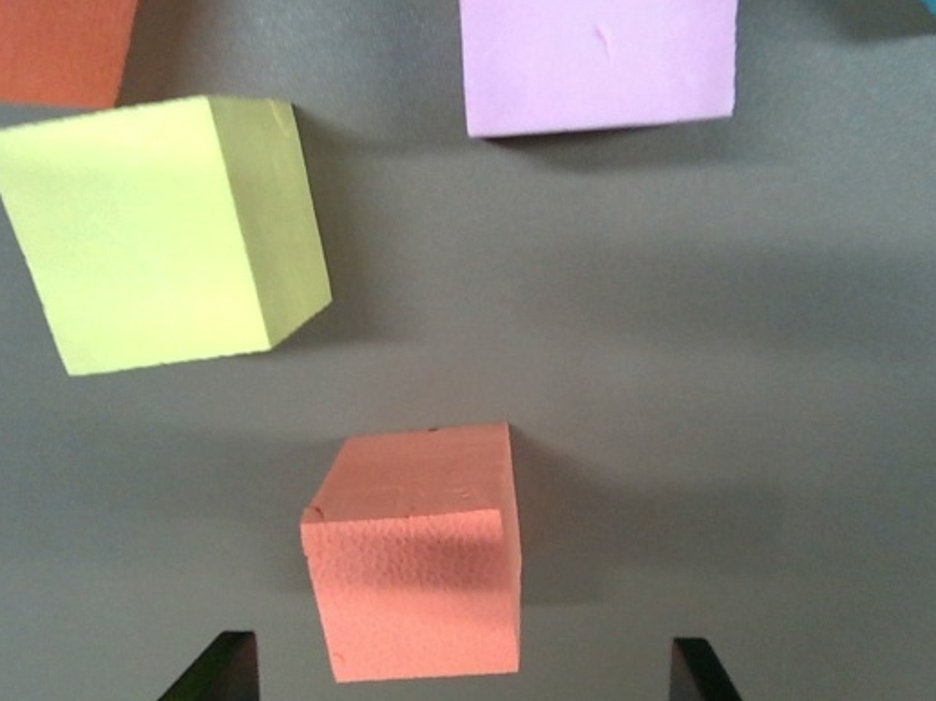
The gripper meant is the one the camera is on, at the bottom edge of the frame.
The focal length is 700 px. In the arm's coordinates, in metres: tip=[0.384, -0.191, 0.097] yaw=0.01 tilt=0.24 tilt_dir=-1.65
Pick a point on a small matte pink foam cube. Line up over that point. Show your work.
Small matte pink foam cube: at (413, 517)
Where the gripper would land: (476, 571)
Error right in the image ≈ -0.017 m
Error up in the image ≈ 0.018 m
Image right, in the arm's axes = (cos(yaw), sin(yaw)) = (cos(0.01), sin(0.01)) = (1.000, 0.010)
Image up, in the arm's axes = (-sin(yaw), cos(yaw)) = (-0.010, 1.000)
Move = error right · image right + error up · image up = -0.017 · (1.000, 0.010) + 0.018 · (-0.010, 1.000) = (-0.017, 0.018) m
Goal = tip + move = (0.384, -0.191) + (-0.017, 0.018) = (0.367, -0.173) m
Length of the move = √((-0.017)² + 0.018²) = 0.025 m
Lined up already (within 0.02 m)? 0.025 ≥ 0.02, so no
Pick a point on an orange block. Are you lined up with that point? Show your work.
Orange block: at (15, 31)
Where the gripper would land: (476, 571)
Error right in the image ≈ -0.109 m
Error up in the image ≈ 0.145 m
Image right, in the arm's axes = (cos(yaw), sin(yaw)) = (cos(0.01), sin(0.01)) = (1.000, 0.010)
Image up, in the arm's axes = (-sin(yaw), cos(yaw)) = (-0.010, 1.000)
Move = error right · image right + error up · image up = -0.109 · (1.000, 0.010) + 0.145 · (-0.010, 1.000) = (-0.110, 0.144) m
Goal = tip + move = (0.384, -0.191) + (-0.110, 0.144) = (0.274, -0.047) m
Length of the move = √((-0.110)² + 0.144²) = 0.181 m
Lined up (within 0.02 m)? 0.181 ≥ 0.02, so no
